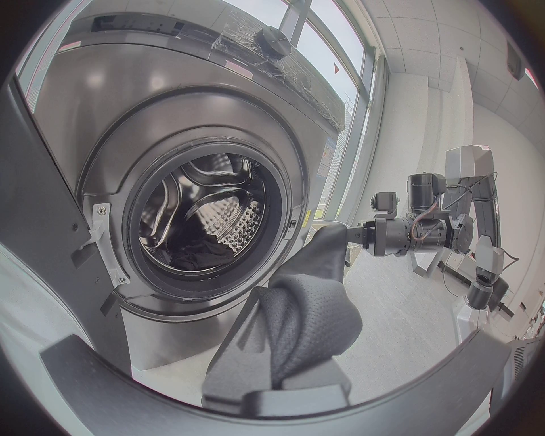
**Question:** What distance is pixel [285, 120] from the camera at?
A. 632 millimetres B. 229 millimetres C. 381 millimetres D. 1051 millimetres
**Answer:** B.

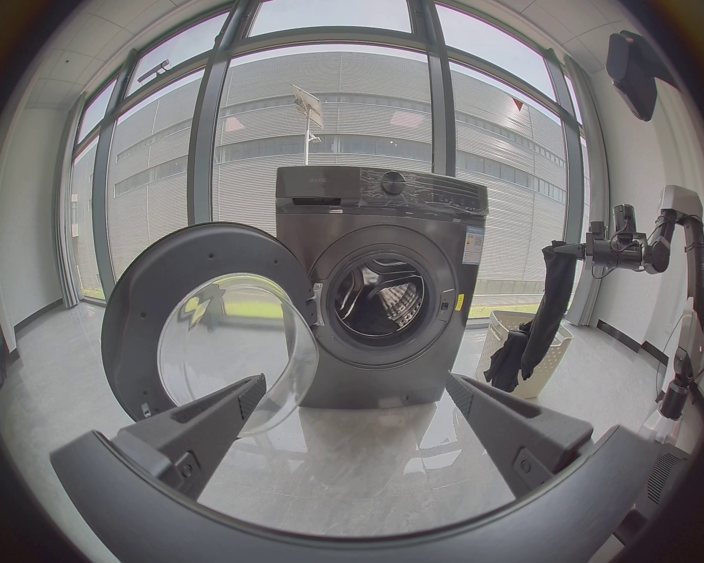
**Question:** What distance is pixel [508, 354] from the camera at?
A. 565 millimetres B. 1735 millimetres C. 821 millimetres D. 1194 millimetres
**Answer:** A.

